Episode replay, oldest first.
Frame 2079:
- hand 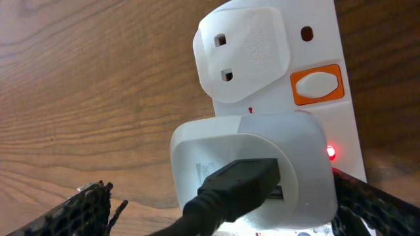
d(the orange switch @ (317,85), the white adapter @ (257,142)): 1.7 inches
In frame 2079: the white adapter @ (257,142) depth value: 2.9 inches
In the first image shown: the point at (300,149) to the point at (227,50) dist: 2.4 inches
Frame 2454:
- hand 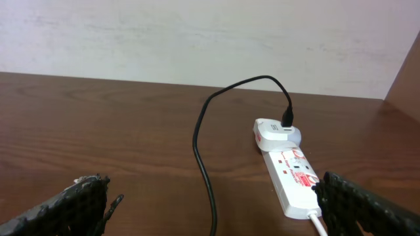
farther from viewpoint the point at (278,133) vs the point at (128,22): the point at (128,22)
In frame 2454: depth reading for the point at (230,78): 24.2 inches
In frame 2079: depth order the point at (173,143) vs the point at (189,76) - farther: the point at (189,76)
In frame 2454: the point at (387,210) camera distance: 2.3 inches
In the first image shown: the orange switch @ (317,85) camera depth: 3.7 inches
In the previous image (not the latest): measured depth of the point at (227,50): 4.2 inches
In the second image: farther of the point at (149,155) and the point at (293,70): the point at (293,70)
